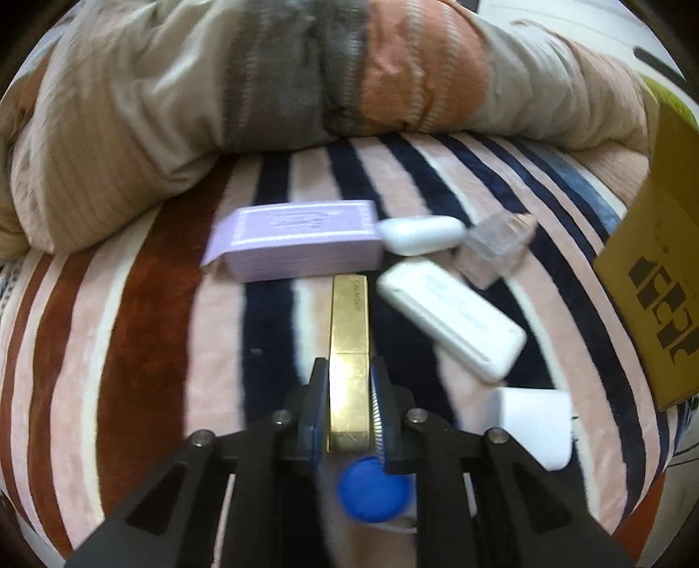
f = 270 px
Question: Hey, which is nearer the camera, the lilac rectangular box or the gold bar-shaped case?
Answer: The gold bar-shaped case.

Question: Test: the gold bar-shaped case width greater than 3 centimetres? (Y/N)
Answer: N.

